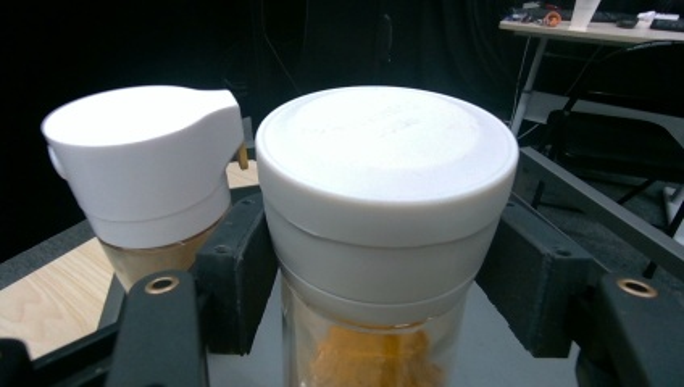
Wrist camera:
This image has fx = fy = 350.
width of the white jar lid at x=387, y=160?
a: 48 mm
b: 87 mm
a
What's the range from the camera to the white jar lid at x=387, y=160?
a: 66 mm
b: 33 mm
c: 17 mm
a
